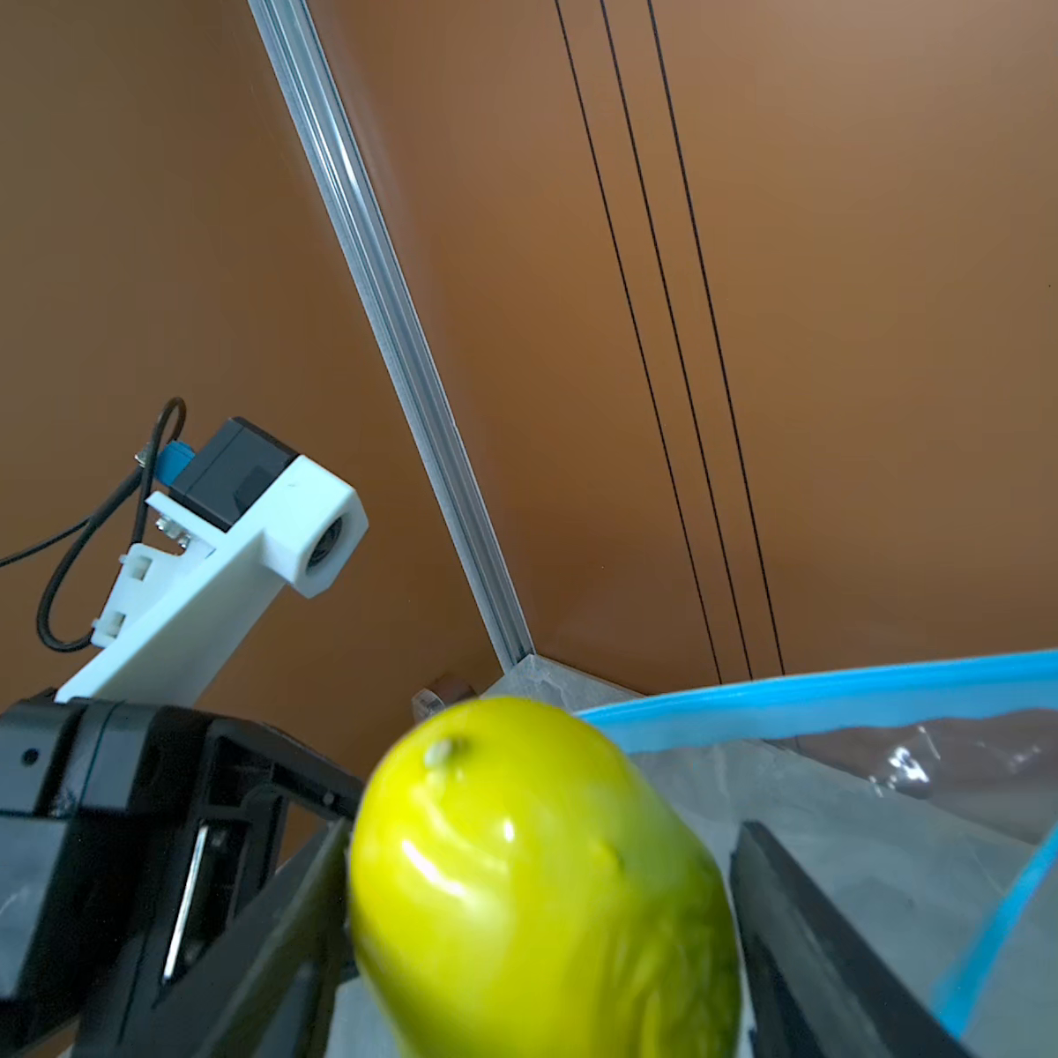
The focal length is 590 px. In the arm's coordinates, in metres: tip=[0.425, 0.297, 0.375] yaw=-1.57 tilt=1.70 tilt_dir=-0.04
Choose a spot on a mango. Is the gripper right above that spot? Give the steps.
Mango: at (537, 897)
Spot straight below the gripper: (546, 855)
Offset right in the image ≈ 0.003 m
Offset up in the image ≈ -0.018 m
Image right, in the arm's axes = (cos(yaw), sin(yaw)) = (cos(-1.57), sin(-1.57)) = (0.001, -1.000)
Image up, in the arm's axes = (-sin(yaw), cos(yaw)) = (1.000, 0.001)
Move = offset right × image right + offset up × image up = 0.003 × (0.001, -1.000) + (-0.018) × (1.000, 0.001) = (-0.018, -0.003) m
Goal = tip + move = (0.425, 0.297) + (-0.018, -0.003) = (0.407, 0.294) m
Distance to move = √((-0.018)² + (-0.003)²) = 0.018 m
Lined up (within 0.02 m)? 0.018 < 0.02, so yes
